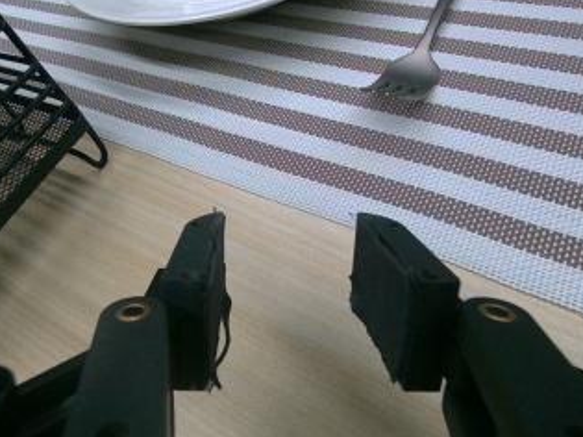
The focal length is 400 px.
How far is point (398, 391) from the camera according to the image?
0.405 ft

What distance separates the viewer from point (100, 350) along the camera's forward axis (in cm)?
5.6

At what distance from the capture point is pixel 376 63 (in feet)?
0.65

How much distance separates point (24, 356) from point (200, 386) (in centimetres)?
10.9

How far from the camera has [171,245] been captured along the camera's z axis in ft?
0.52

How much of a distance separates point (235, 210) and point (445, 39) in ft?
0.44

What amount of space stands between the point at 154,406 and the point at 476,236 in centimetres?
12.9

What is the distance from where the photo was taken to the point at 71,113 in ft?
0.53

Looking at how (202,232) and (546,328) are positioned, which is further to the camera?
(546,328)

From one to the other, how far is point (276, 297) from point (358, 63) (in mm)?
125

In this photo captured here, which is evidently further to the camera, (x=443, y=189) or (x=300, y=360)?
(x=443, y=189)

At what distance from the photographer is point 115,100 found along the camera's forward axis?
0.21 m

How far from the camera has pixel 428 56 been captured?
19.3cm

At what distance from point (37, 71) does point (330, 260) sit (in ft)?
0.42

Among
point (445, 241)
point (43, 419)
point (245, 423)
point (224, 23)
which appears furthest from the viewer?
point (224, 23)

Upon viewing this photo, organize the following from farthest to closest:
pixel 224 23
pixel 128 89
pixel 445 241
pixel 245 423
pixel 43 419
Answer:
pixel 224 23
pixel 128 89
pixel 445 241
pixel 245 423
pixel 43 419

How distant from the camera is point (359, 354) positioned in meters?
0.13

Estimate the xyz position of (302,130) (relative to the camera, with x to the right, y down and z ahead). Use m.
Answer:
(0.005, -0.040, 0.183)

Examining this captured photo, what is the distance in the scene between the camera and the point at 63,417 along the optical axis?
0.06 m

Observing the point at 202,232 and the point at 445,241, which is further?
the point at 445,241

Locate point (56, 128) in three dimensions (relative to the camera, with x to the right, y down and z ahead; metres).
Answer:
(-0.101, -0.039, 0.164)

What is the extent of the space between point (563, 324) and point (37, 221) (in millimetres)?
206

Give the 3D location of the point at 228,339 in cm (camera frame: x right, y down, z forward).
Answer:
(-2.2, 4.1, 13.5)
